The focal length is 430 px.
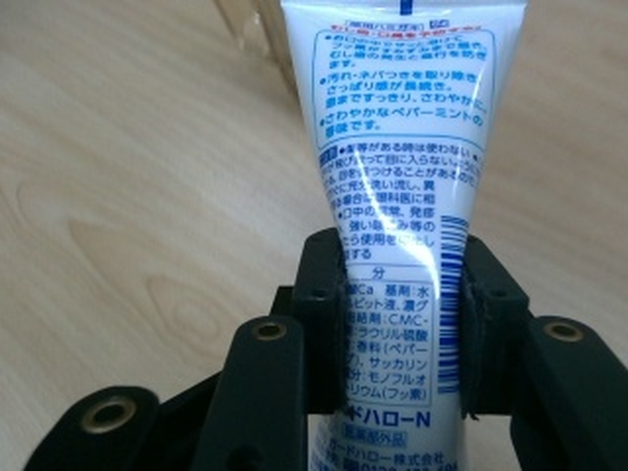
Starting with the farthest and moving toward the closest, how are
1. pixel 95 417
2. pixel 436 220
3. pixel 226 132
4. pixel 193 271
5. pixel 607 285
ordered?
pixel 226 132 > pixel 193 271 > pixel 607 285 > pixel 436 220 > pixel 95 417

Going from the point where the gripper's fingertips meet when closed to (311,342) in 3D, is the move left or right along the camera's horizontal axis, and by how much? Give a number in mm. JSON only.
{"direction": "left", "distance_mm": 19}

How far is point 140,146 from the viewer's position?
0.235 metres

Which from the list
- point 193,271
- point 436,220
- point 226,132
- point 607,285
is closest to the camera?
point 436,220

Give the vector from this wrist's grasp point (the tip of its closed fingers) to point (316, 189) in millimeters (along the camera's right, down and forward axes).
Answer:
(-17, -31, 94)

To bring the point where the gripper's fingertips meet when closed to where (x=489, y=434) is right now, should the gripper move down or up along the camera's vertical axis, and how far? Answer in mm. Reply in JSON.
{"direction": "down", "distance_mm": 67}

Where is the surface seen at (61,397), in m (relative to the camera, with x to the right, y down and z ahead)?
(-0.108, 0.070, 0.192)

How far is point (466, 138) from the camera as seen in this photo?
85mm

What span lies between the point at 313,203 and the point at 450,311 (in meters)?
0.128

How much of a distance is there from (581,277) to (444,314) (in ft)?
0.398

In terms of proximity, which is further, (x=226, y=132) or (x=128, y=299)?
(x=226, y=132)

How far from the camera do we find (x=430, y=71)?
8.7 centimetres

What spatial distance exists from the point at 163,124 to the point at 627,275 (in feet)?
0.771

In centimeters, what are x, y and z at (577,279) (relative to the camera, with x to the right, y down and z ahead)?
(11.0, 1.8, 16.7)

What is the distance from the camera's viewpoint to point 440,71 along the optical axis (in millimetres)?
87

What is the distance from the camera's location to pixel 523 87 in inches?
8.06

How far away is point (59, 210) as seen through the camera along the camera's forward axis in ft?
0.752

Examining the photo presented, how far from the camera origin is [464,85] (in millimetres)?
86

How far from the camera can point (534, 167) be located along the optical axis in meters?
0.188

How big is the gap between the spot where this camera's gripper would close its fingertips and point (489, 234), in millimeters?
92

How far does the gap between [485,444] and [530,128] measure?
5.61 inches

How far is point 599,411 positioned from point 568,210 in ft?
0.500

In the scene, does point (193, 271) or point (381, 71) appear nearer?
point (381, 71)

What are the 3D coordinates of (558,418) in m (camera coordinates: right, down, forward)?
(0.033, 0.025, 0.054)

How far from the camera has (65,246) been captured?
0.220m

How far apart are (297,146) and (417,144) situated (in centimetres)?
13.7

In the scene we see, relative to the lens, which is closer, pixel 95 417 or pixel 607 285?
pixel 95 417
